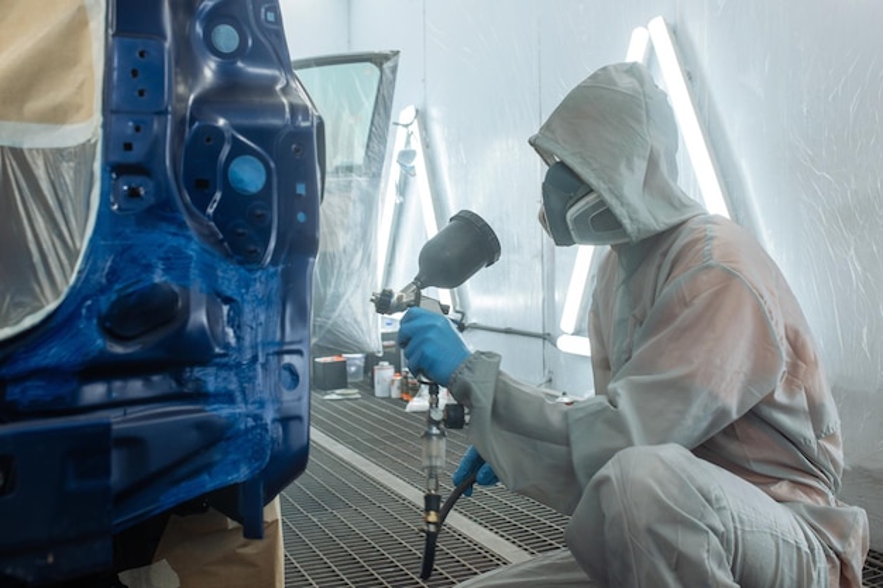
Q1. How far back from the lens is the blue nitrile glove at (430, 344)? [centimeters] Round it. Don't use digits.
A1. one hundred seventy-six centimetres

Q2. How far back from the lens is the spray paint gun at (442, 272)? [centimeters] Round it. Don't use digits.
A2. one hundred ninety-five centimetres

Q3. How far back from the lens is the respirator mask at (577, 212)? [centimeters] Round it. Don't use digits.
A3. one hundred eighty-five centimetres

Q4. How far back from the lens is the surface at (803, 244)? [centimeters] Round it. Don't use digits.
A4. two hundred thirty-nine centimetres

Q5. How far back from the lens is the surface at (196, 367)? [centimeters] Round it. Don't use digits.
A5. one hundred forty-two centimetres

